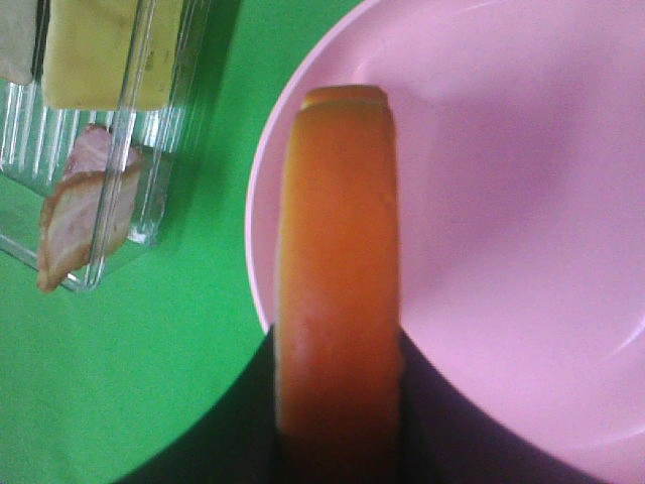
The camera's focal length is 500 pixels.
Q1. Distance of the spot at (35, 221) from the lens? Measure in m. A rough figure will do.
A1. Somewhere near 0.27 metres.

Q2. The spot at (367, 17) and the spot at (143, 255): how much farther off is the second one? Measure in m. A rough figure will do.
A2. Looks like 0.09 metres.

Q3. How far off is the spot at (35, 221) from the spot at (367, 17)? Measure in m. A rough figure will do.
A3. Looks like 0.21 metres.

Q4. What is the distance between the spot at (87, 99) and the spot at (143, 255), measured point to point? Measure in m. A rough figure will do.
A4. It's about 0.11 metres.

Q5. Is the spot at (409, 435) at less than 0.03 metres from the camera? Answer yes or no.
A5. no

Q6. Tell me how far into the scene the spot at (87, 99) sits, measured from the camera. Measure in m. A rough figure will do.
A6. I'd say 0.19 metres.

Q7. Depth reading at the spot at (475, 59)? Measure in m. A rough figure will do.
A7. 0.19 metres or so.

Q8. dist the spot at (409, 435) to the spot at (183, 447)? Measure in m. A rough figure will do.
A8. That's roughly 0.03 metres.

